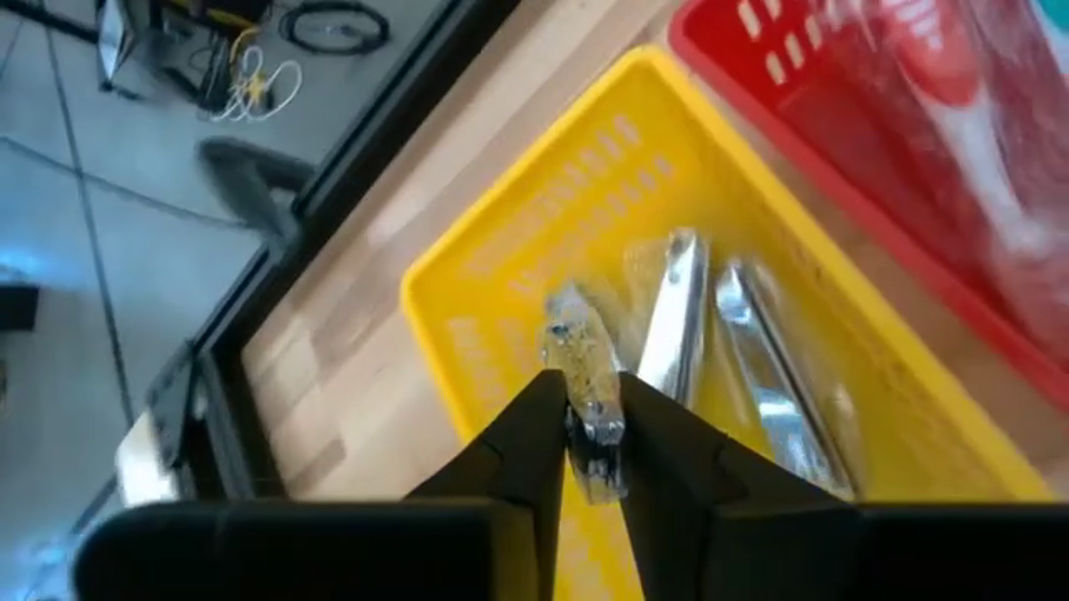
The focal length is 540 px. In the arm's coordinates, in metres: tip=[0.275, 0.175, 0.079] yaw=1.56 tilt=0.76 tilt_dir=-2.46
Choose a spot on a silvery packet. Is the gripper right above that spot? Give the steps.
Silvery packet: pixel (580, 376)
Going straight down, the gripper lands at: (589, 400)
Error right in the picture ≈ 0.003 m
Error up in the picture ≈ 0.004 m
Picture right, in the arm's axes = (cos(yaw), sin(yaw)) = (cos(1.56), sin(1.56)) = (0.011, 1.000)
Picture up, in the arm's axes = (-sin(yaw), cos(yaw)) = (-1.000, 0.011)
Move = error right × picture right + error up × picture up = 0.003 × (0.011, 1.000) + 0.004 × (-1.000, 0.011) = (-0.004, 0.003) m
Goal = tip + move = (0.275, 0.175) + (-0.004, 0.003) = (0.271, 0.178) m
Distance to move = √((-0.004)² + 0.003²) = 0.005 m
Lined up (within 0.02 m)? 0.005 < 0.02, so yes
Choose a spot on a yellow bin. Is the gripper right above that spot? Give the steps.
Yellow bin: pixel (483, 292)
Going straight down, the gripper lands at: (589, 400)
Error right in the picture ≈ -0.071 m
Error up in the picture ≈ 0.043 m
Picture right, in the arm's axes = (cos(yaw), sin(yaw)) = (cos(1.56), sin(1.56)) = (0.011, 1.000)
Picture up, in the arm's axes = (-sin(yaw), cos(yaw)) = (-1.000, 0.011)
Move = error right × picture right + error up × picture up = -0.071 × (0.011, 1.000) + 0.043 × (-1.000, 0.011) = (-0.044, -0.071) m
Goal = tip + move = (0.275, 0.175) + (-0.044, -0.071) = (0.231, 0.104) m
Distance to move = √((-0.044)² + (-0.071)²) = 0.084 m
Lined up (within 0.02 m)? 0.084 ≥ 0.02, so no
